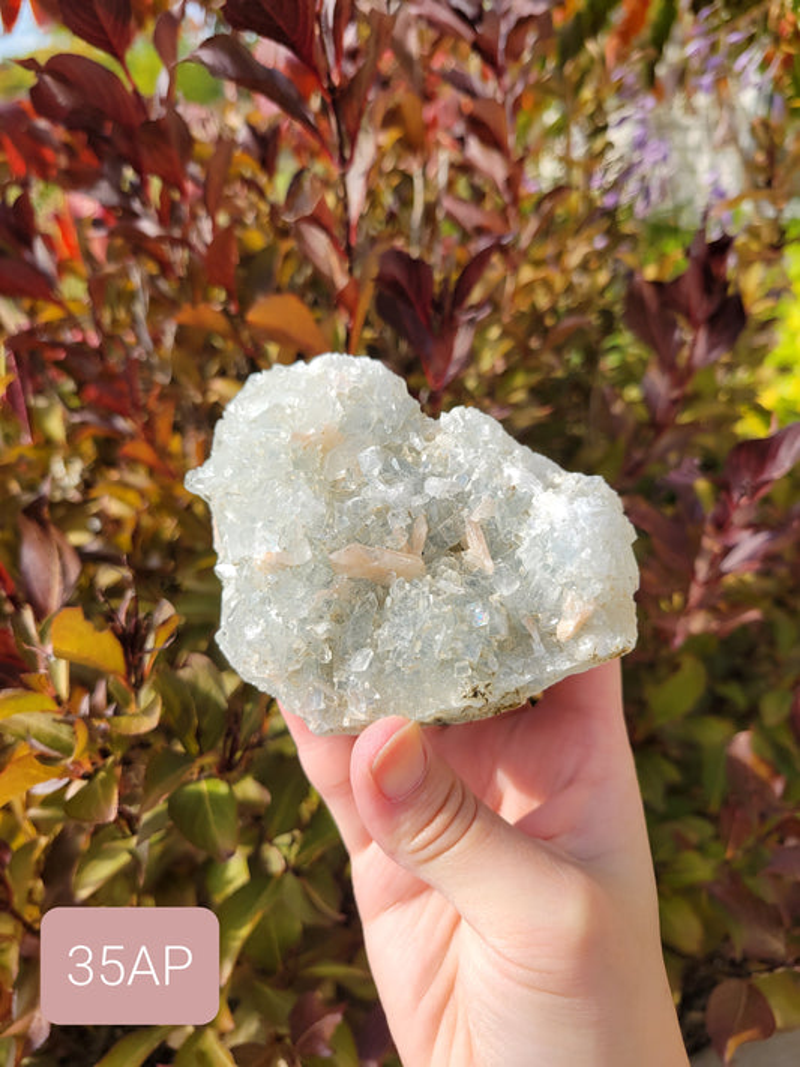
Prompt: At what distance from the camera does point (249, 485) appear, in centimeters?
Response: The depth is 23.9 centimeters.

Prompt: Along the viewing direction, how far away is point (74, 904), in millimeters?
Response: I'd say 263 millimeters.

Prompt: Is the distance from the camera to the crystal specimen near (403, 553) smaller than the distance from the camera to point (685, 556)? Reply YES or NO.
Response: YES

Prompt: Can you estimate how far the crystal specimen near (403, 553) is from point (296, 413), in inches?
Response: It's about 1.6 inches.

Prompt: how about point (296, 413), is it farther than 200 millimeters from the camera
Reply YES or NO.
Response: YES

